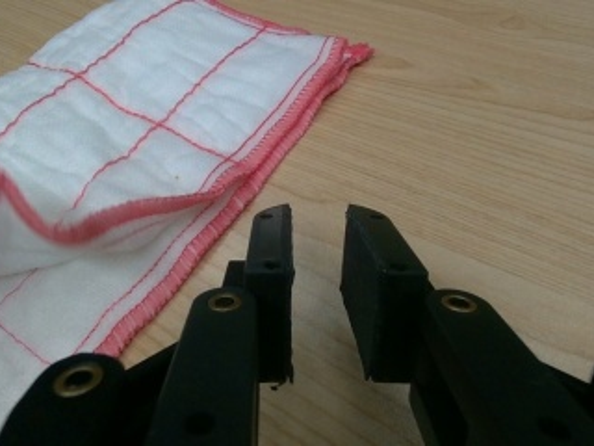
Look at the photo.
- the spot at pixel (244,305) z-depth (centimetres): 7.1
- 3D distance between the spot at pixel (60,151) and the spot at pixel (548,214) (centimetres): 18.4
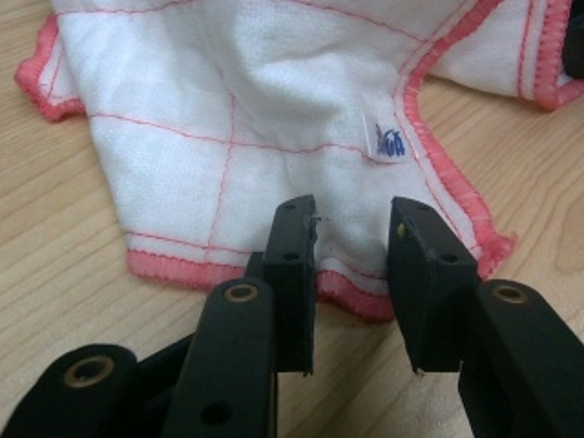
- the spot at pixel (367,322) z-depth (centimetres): 10.4
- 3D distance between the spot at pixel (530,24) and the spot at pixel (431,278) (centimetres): 10.7
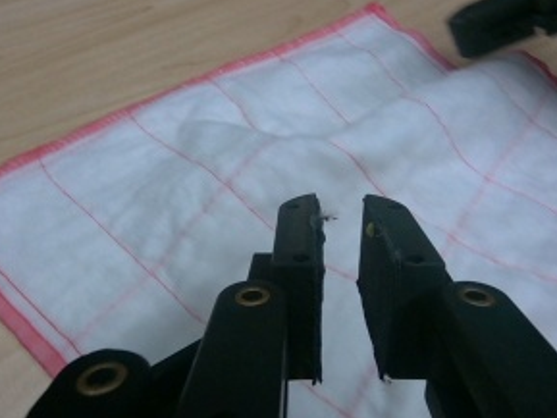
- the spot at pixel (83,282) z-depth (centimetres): 16.7
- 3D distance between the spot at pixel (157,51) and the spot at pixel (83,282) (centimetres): 14.7
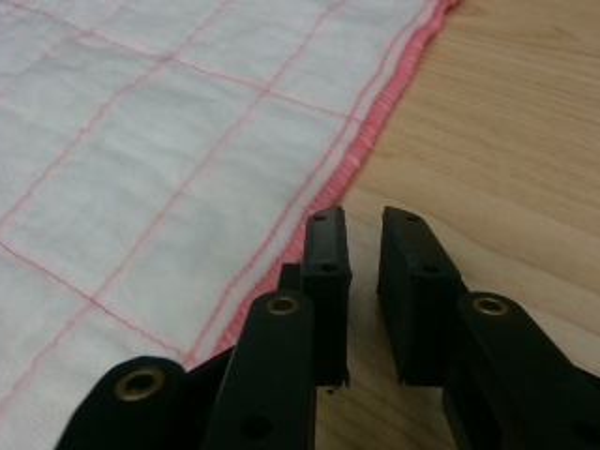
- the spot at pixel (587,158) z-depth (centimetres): 13.2
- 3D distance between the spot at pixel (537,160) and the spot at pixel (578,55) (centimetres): 6.2
